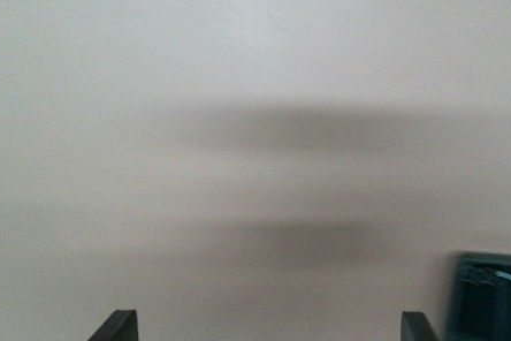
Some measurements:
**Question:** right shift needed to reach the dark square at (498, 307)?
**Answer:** Yes

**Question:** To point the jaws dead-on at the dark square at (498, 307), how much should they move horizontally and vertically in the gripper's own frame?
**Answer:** Right 15.3 centimeters, then down 6.1 centimeters

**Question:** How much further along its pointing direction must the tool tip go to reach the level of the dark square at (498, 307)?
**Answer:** 14.8 centimeters

